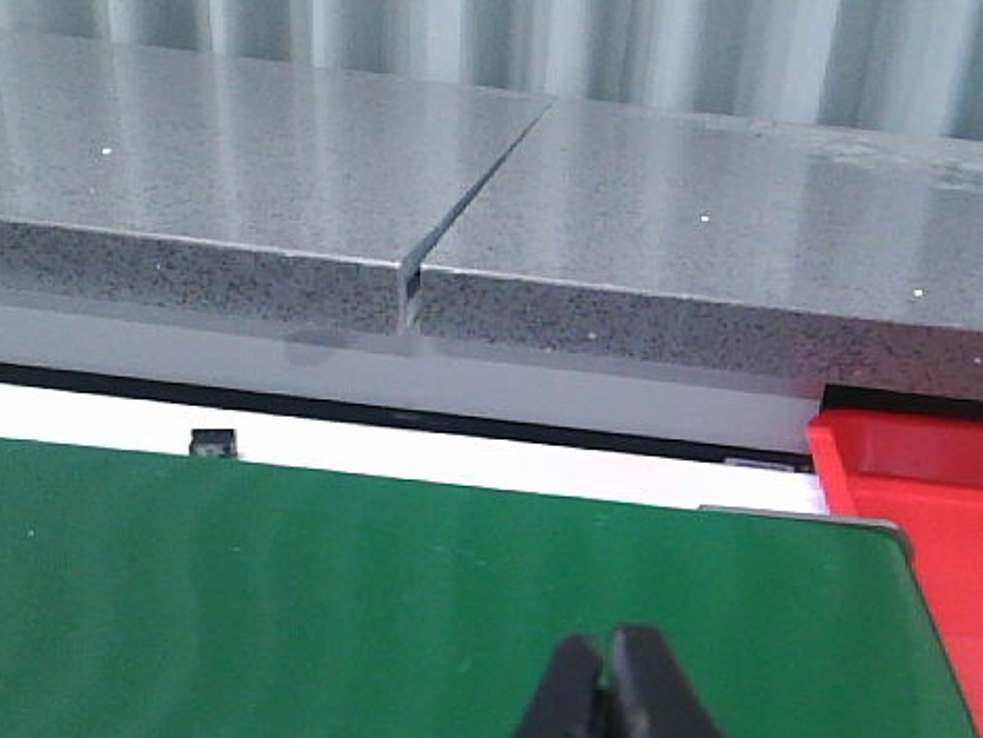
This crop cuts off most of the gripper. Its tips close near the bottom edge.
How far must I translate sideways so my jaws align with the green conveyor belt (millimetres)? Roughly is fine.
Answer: 132 to the left
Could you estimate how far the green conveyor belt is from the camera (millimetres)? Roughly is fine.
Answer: 298
